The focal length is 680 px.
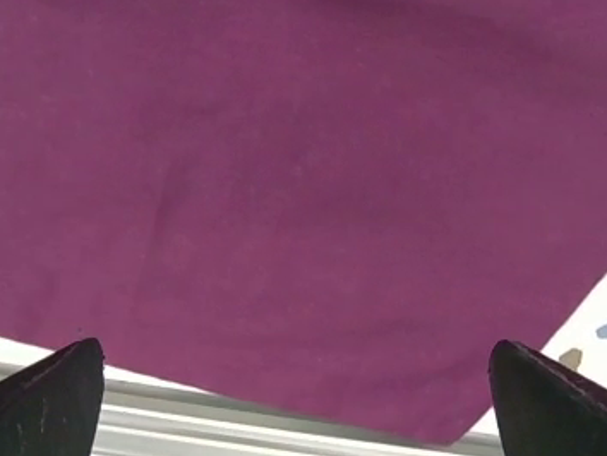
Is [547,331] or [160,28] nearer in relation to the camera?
[160,28]

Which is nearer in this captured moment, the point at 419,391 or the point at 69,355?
the point at 69,355

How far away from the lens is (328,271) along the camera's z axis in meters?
0.284

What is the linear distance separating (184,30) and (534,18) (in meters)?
0.112

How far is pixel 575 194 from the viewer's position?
0.842 ft

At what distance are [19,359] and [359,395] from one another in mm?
169

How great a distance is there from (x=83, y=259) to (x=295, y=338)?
3.95 inches

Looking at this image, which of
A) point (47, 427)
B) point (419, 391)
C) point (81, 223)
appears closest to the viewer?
point (47, 427)

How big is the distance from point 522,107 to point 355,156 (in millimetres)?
60

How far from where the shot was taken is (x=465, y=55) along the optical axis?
0.741 feet

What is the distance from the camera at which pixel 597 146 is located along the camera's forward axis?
244mm

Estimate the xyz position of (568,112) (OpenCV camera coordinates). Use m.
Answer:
(0.092, -0.040, 0.237)

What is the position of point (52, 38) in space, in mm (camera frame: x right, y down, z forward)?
(-83, -63, 228)

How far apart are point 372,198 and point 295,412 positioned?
0.138 meters

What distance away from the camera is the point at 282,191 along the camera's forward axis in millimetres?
261

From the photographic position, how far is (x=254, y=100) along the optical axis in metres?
0.239

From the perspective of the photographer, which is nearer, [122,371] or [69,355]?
[69,355]

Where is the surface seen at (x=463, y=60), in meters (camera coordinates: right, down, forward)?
(0.053, -0.055, 0.227)

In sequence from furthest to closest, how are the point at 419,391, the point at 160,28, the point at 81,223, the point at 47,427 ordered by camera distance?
1. the point at 419,391
2. the point at 81,223
3. the point at 160,28
4. the point at 47,427

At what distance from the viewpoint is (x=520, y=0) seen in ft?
0.705

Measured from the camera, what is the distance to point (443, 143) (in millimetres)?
246

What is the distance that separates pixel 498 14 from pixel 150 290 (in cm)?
17.8

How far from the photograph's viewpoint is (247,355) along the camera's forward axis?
1.042 ft
